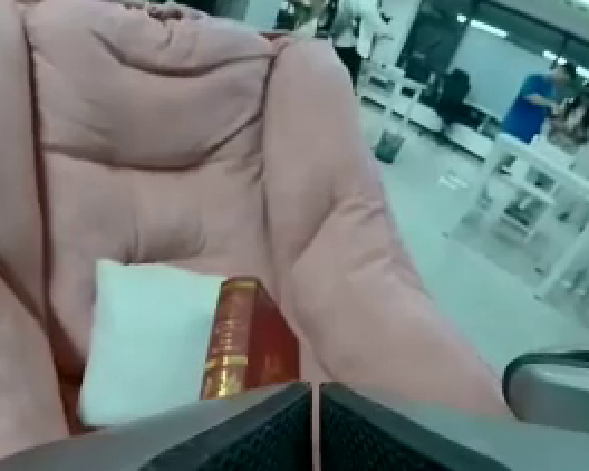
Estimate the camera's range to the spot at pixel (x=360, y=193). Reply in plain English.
Depth: 0.51 metres.
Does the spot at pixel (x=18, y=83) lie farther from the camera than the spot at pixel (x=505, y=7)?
Nope.
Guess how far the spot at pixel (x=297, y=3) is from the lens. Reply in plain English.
Looks like 4.15 metres.
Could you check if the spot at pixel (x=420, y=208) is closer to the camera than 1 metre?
Nope.
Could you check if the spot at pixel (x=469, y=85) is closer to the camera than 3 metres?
Nope.
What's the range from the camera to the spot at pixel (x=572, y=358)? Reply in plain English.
It's about 0.10 metres away.
